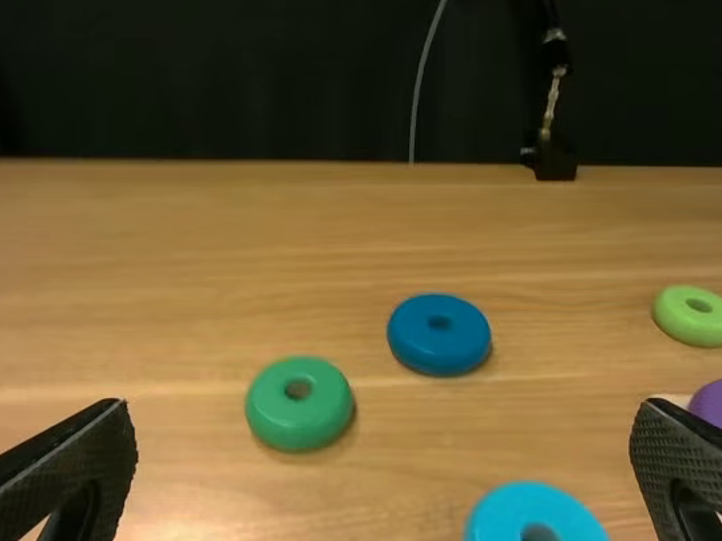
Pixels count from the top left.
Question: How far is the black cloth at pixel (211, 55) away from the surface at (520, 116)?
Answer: 392 mm

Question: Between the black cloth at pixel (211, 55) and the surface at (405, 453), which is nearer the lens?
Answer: the surface at (405, 453)

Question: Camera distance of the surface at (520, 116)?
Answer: 671 mm

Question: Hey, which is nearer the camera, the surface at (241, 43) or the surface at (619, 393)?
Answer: the surface at (619, 393)

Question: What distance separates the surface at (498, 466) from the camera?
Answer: 271 mm

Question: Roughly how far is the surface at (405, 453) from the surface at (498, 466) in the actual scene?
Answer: 48 mm

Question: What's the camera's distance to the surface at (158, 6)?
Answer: 575 mm

